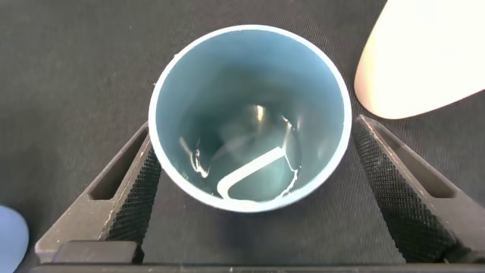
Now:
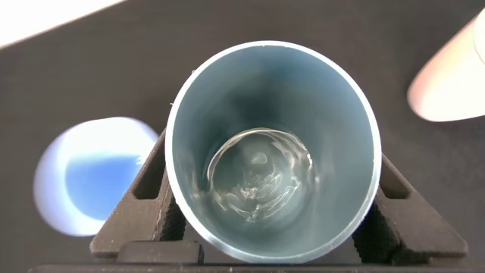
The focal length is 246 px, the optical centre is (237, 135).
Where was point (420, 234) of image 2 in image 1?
on the gripper
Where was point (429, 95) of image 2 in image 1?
[376, 77]
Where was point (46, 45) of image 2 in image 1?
out of view
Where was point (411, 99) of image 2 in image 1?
[356, 88]
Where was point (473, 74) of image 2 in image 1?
[428, 26]
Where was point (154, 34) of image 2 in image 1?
[15, 35]
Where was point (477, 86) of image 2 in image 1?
[437, 46]
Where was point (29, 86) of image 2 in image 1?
out of view
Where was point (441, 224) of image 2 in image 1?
on the gripper
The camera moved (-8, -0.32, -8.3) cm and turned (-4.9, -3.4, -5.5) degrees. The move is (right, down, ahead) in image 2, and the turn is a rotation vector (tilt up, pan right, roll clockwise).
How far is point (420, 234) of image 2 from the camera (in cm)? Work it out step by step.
Match in image 1: it moves with the camera, so can't triangulate
Depth by eye ≈ 7.7 cm
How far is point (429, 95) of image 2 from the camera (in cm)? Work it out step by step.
Match in image 1: (376, 77)
Lens distortion: small
Without the rotation = (376, 77) rotated by (4.9, 3.4, 5.5) degrees = (406, 67)
Shift in y = 67 − 95 = -28 px
Pixels from centre = 67 − 135 = -68 px
Depth = (focal length × move down − pixels from centre × move ahead) / shift = (246 × (-0.32) − (-68) × (-8.3)) / (-28) = (-78.72 − 564.4) / (-28) = -643.12 / (-28) = 23.0 cm
